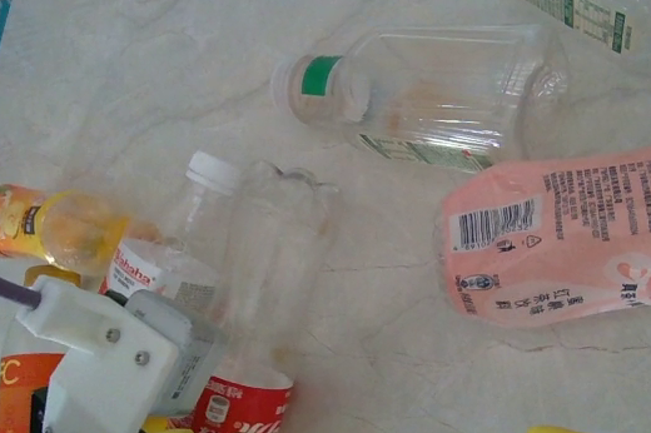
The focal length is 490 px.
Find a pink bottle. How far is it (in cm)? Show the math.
Position in the image: (607, 242)
Edges: (596, 157), (610, 311)
Size in pixels = sqrt((610 - 596)^2 + (311 - 157)^2) = 155 px
Real size ≈ 5.9 cm
Depth = focal length * real size / size in pixels = 490 * 5.9 / 155 = 18.7 cm
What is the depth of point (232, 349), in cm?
32.8
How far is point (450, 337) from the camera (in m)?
0.26
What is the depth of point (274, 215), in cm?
32.8
